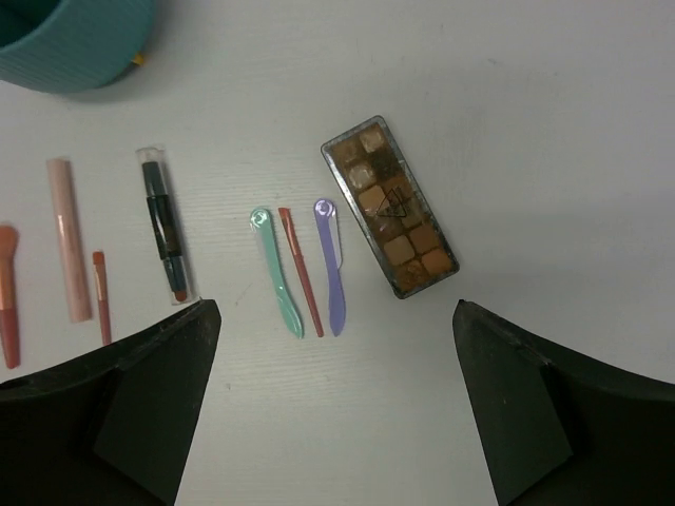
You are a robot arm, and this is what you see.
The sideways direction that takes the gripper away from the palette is left.
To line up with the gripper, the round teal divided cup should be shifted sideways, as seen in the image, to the right.
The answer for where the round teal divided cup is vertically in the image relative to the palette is up.
